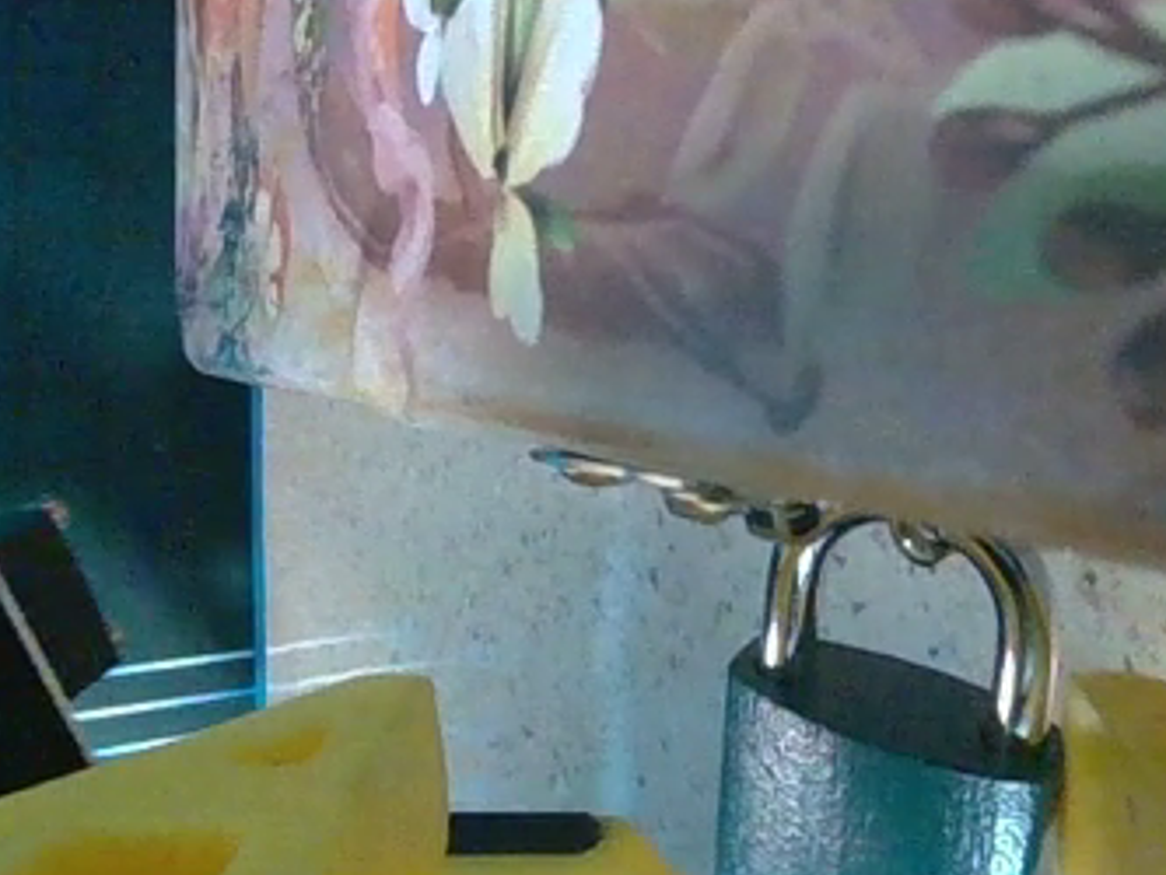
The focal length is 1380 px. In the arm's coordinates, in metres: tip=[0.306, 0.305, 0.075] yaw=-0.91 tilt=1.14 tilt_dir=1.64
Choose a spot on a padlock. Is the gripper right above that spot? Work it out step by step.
Padlock: at (891, 789)
Going straight down, the gripper lands at: (783, 736)
Error right in the picture ~ 0.009 m
Error up in the picture ~ -0.002 m
Picture right, in the arm's axes = (cos(yaw), sin(yaw)) = (cos(-0.91), sin(-0.91)) = (0.614, -0.790)
Picture up, in the arm's axes = (-sin(yaw), cos(yaw)) = (0.790, 0.614)
Move = error right * picture right + error up * picture up = 0.009 * (0.614, -0.790) + (-0.002) * (0.790, 0.614) = (0.004, -0.008) m
Goal = tip + move = (0.306, 0.305) + (0.004, -0.008) = (0.310, 0.297) m
Distance to move = sqrt(0.004**2 + (-0.008)**2) = 0.009 m
Lined up (within 0.02 m)? 0.009 < 0.02, so yes
